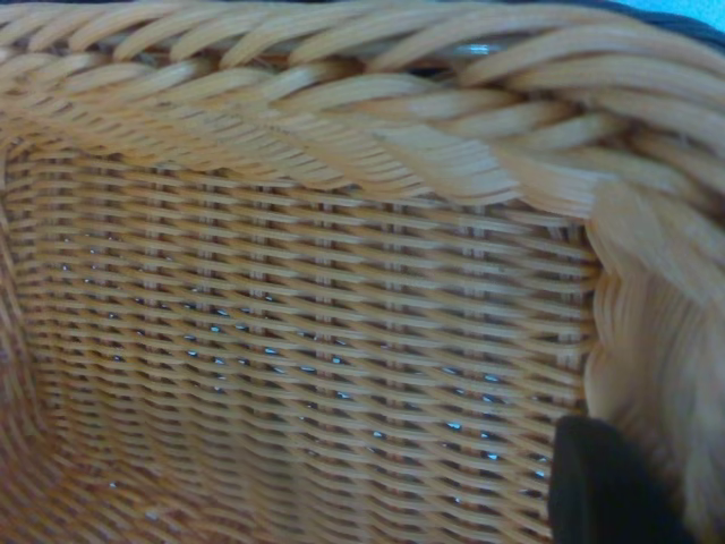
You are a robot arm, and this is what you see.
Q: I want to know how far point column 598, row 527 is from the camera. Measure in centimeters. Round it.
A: 9 centimeters from the camera.
